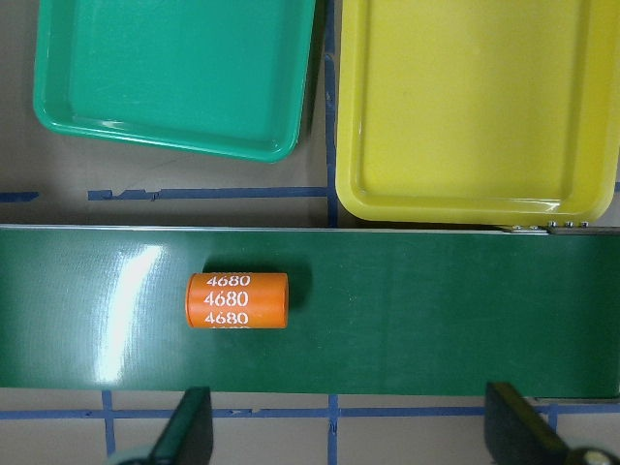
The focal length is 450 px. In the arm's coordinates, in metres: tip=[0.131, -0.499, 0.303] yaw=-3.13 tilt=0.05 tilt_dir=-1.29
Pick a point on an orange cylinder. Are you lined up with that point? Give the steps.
Orange cylinder: pixel (220, 299)
Going straight down, the gripper lands at: (330, 281)
Gap right in the image ≈ -0.089 m
Gap up in the image ≈ -0.008 m
Image right, in the arm's axes = (cos(yaw), sin(yaw)) = (cos(-3.13), sin(-3.13)) = (-1.000, -0.012)
Image up, in the arm's axes = (-sin(yaw), cos(yaw)) = (0.012, -1.000)
Move = gap right × image right + gap up × image up = -0.089 × (-1.000, -0.012) + (-0.008) × (0.012, -1.000) = (0.089, 0.009) m
Goal = tip + move = (0.131, -0.499) + (0.089, 0.009) = (0.220, -0.490) m
Length of the move = √(0.089² + 0.009²) = 0.089 m
Lined up (within 0.02 m)? 0.089 ≥ 0.02, so no
